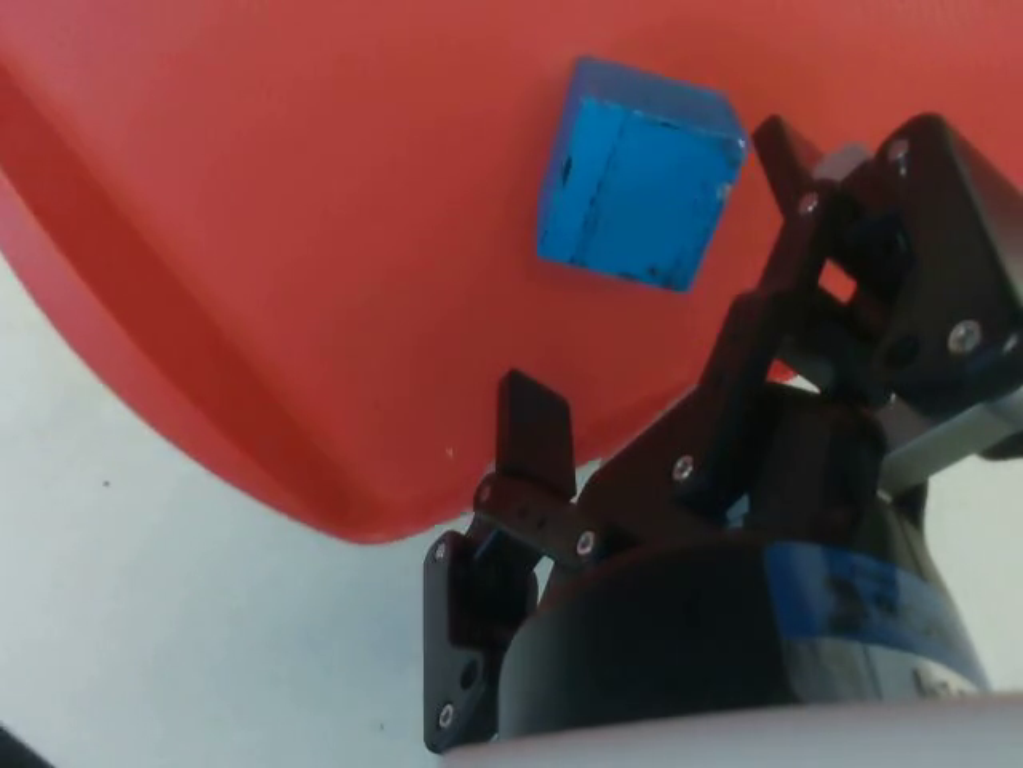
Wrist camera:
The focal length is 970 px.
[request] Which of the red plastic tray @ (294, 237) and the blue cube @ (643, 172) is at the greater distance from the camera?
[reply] the red plastic tray
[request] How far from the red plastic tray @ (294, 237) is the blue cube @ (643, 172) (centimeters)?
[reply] approx. 13.4 cm
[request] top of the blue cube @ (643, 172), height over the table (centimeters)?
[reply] approx. 5.4 cm
